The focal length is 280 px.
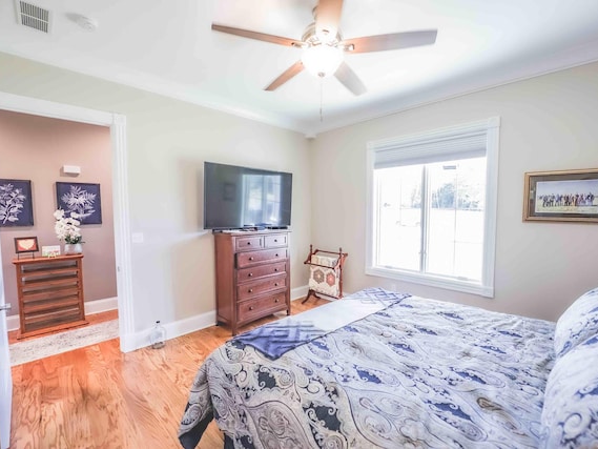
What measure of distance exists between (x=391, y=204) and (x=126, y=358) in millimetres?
3469

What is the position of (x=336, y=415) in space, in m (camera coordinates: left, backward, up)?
(-0.14, -1.05, -0.72)

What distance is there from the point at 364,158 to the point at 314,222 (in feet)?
4.29

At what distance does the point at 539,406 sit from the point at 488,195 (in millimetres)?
2294

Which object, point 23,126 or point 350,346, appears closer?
point 350,346

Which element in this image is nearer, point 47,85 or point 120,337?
point 47,85

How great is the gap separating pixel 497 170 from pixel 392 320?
1992 millimetres

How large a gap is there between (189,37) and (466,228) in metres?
3.25

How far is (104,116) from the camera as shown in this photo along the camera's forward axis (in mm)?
2620

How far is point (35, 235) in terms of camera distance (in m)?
3.52

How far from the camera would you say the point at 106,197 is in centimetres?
406

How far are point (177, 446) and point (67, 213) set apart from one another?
343 centimetres

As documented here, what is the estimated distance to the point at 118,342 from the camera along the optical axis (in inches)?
119

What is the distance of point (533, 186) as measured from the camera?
101 inches

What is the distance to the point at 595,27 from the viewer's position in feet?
6.64

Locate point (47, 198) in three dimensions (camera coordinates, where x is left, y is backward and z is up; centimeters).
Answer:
(321, -359, 34)

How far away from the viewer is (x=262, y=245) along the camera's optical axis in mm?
3360

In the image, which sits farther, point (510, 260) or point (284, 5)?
point (510, 260)

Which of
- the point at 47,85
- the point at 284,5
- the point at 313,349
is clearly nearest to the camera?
the point at 313,349

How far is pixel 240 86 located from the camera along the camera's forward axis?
9.89 ft

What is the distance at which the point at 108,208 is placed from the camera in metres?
4.08

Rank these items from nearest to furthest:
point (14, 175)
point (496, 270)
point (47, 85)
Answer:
point (47, 85)
point (496, 270)
point (14, 175)

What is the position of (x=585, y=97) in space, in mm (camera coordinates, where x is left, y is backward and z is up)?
(-2419, -2302, 1072)
